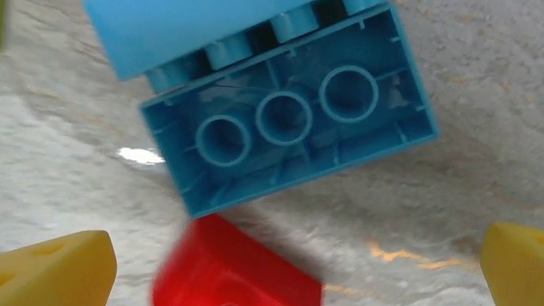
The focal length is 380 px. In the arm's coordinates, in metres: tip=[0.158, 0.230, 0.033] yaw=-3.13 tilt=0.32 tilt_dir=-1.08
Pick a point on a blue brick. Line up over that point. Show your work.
Blue brick: at (334, 100)
Where the gripper would land: (308, 207)
Error right in the picture ~ 0.008 m
Error up in the picture ~ 0.036 m
Picture right, in the arm's axes = (cos(yaw), sin(yaw)) = (cos(-3.13), sin(-3.13)) = (-1.000, -0.012)
Picture up, in the arm's axes = (-sin(yaw), cos(yaw)) = (0.012, -1.000)
Move = error right * picture right + error up * picture up = 0.008 * (-1.000, -0.012) + 0.036 * (0.012, -1.000) = (-0.008, -0.036) m
New position = tip + move = (0.158, 0.230) + (-0.008, -0.036) = (0.150, 0.194) m
Distance to move = sqrt((-0.008)**2 + (-0.036)**2) = 0.037 m
Lined up before moving (within 0.02 m)? 0.037 >= 0.02, so no
